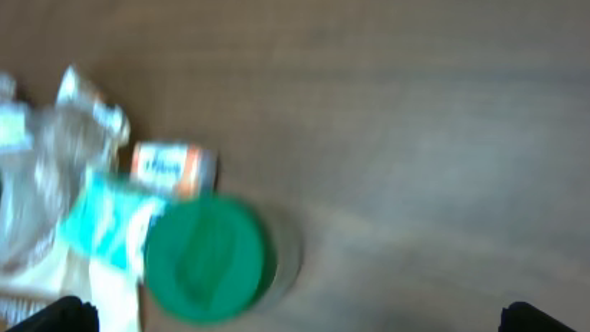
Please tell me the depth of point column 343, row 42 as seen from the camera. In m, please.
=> About 0.325 m.
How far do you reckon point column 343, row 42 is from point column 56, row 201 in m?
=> approx 0.227 m
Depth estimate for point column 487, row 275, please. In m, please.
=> 0.278 m.
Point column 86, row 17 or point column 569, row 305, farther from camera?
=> The more distant is point column 86, row 17.
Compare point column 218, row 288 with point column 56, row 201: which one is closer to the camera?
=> Point column 218, row 288 is closer to the camera.
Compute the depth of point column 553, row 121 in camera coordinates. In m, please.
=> About 0.283 m.
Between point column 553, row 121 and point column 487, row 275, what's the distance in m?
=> About 0.103 m apart.
